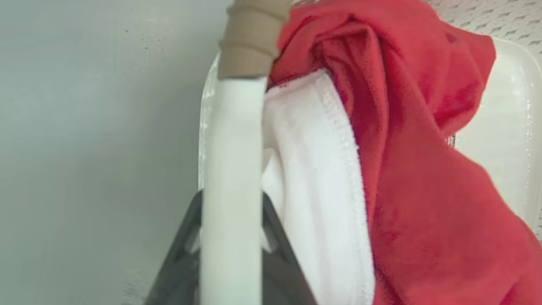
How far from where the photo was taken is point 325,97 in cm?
13.4

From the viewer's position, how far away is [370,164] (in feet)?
0.44

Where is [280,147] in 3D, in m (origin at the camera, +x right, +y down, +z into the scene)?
(0.003, -0.002, 0.132)

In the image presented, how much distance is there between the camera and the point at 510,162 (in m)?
0.28

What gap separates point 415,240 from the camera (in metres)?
0.14

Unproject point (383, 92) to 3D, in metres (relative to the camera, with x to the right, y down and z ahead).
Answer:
(0.035, -0.019, 0.135)

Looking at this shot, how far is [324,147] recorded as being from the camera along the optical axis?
129 millimetres

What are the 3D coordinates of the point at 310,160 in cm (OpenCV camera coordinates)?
(1.2, 0.3, 12.8)

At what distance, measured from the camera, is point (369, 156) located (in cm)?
13.5

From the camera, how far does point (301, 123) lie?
0.433ft

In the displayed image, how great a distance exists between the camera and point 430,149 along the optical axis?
0.14m

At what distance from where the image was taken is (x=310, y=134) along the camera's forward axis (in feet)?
0.43

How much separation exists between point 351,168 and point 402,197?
2.3 centimetres
